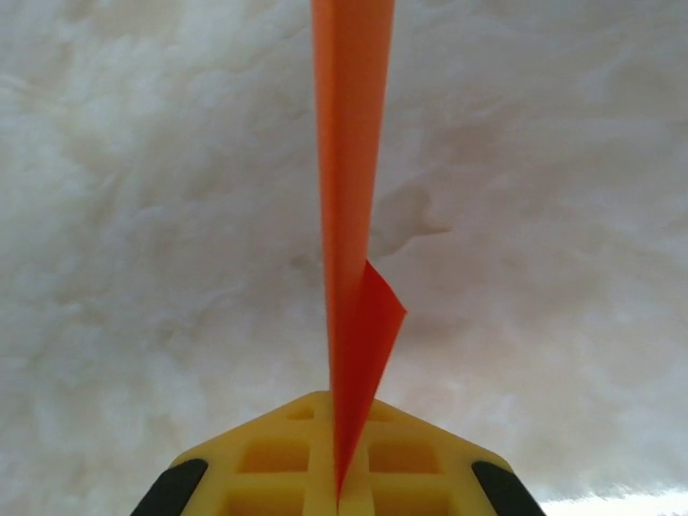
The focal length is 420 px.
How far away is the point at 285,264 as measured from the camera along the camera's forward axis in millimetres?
216

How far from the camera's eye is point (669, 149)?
6.12 inches

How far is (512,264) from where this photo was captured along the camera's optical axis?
175mm

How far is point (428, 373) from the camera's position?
18.6 cm

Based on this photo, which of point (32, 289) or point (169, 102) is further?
point (32, 289)

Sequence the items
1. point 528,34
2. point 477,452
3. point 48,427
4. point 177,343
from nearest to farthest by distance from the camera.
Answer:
1. point 477,452
2. point 528,34
3. point 177,343
4. point 48,427

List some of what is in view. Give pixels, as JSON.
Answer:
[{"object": "paper plane", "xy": [349, 161]}]

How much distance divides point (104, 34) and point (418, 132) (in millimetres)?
229

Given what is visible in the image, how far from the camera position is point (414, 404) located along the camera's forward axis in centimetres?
18.7

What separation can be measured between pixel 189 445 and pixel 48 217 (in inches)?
7.35

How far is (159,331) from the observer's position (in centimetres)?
24.7

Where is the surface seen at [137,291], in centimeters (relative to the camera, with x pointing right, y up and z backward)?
(-12.1, -1.8, -25.5)

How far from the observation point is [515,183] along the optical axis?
17.6 cm

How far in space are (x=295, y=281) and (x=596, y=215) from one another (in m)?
0.135

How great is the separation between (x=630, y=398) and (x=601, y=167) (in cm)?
8.9

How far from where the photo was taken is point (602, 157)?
0.164m

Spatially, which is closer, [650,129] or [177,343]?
[650,129]

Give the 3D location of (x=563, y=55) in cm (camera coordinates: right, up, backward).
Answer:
(9.3, 8.4, -17.0)
